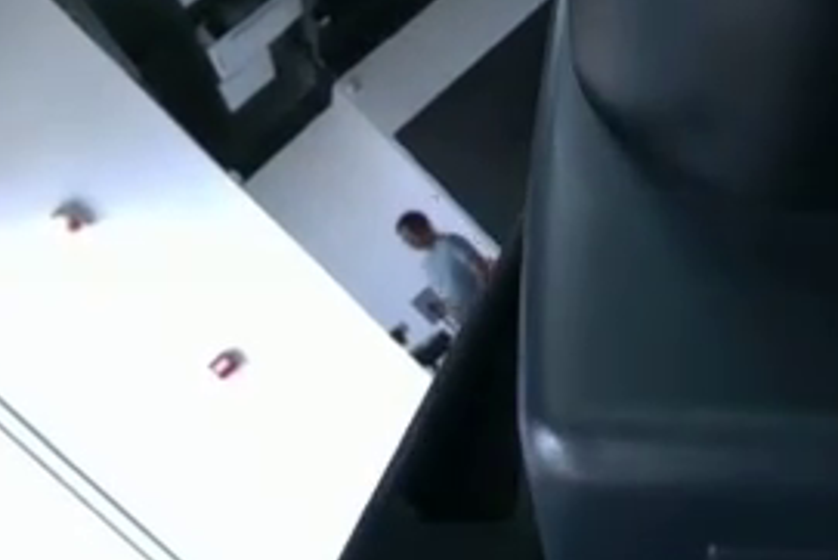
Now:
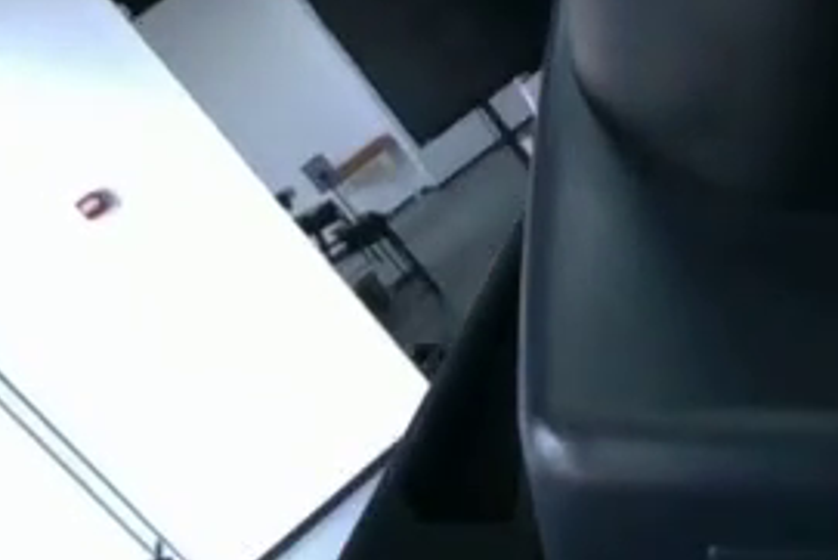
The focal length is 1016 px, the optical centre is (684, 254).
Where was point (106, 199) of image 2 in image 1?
[236, 358]
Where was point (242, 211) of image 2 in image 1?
[360, 354]
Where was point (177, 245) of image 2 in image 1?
[303, 393]
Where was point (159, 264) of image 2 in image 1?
[287, 413]
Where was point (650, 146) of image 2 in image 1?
on the gripper
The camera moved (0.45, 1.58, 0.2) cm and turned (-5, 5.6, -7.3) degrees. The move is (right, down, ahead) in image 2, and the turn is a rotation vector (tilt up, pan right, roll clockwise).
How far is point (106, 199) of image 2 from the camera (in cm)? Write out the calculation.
Match in image 1: (236, 358)
Lens distortion: small
With the camera's turn undone = (236, 358) rotated by (5, -5.6, 7.3) degrees = (109, 205)
Parallax in y = 205 - 199 = 6 px, too small to triangulate
Depth by eye ≈ 320.3 cm
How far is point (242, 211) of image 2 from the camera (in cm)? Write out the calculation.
Match in image 1: (360, 354)
Lens distortion: small
With the camera's turn undone = (360, 354) rotated by (5, -5.6, 7.3) degrees = (243, 217)
Parallax in y = 217 - 211 = 6 px, too small to triangulate
Depth by eye ≈ 336.0 cm
